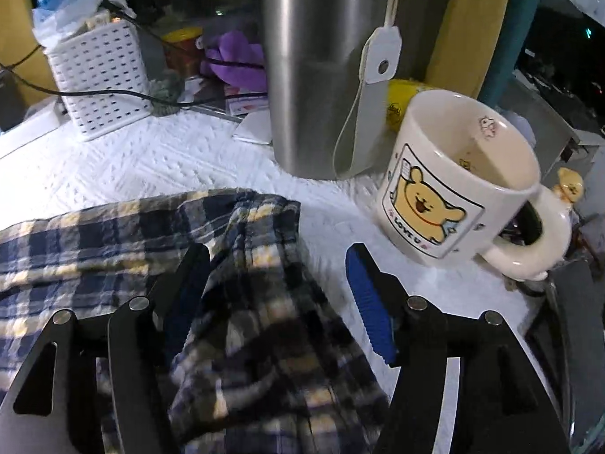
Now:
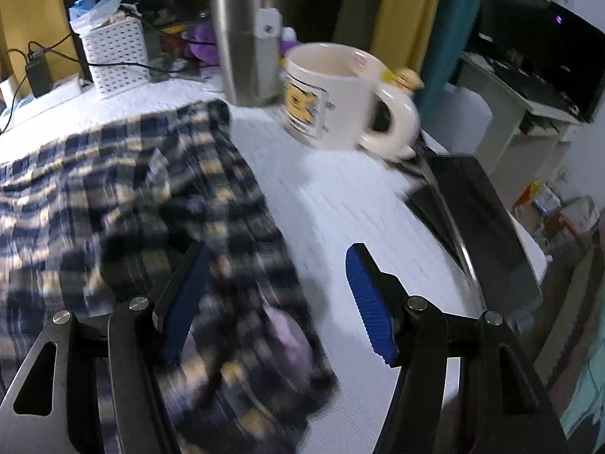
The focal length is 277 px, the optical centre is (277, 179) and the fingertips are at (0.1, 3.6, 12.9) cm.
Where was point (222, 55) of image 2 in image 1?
[277, 94]
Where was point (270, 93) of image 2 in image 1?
[365, 167]
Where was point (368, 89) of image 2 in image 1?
[525, 199]
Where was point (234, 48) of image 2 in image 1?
[301, 83]
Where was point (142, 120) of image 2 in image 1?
[142, 212]
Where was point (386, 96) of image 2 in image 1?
[546, 209]
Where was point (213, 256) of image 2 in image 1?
out of view
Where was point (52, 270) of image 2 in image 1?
out of view
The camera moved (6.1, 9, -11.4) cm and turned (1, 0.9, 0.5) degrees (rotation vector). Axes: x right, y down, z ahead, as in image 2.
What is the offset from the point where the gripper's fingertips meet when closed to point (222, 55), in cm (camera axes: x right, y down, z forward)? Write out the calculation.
In image 1: (277, 94)
Lens distortion: too large to triangulate
Depth by eye ~ 29.0 cm
Right of the camera ~ -6.3 cm
Down from the camera ~ -14.1 cm
From the fingertips = (right, down, depth) - fingertips = (-6.3, -14.1, 29.0) - (0.1, 3.6, 12.9) = (-6.4, -17.7, 16.1) cm
Would closing now pinch that exact spot? no
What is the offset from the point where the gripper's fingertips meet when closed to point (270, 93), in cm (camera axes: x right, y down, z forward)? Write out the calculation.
In image 1: (365, 167)
Lens distortion: small
With the camera's turn undone = (365, 167) rotated by (-1, -0.9, -0.5) degrees = (360, 171)
Shift in x = 360 - 270 = 90 px
Pixels from centre = 360 - 277 = 83 px
Depth = (focal length * move right - pixels from centre * move ahead) / shift = (277 * 6.1 - 83 * (-11.4)) / 90 = (1689.7 - (-946.2)) / 90 = 2635.9 / 90 = 29.3 cm
Right of the camera ~ -0.8 cm
Down from the camera ~ -9.4 cm
From the fingertips = (right, down, depth) - fingertips = (-0.8, -9.4, 29.3) - (0.1, 3.6, 12.9) = (-0.9, -13.0, 16.4) cm
Would closing now pinch that exact spot? no
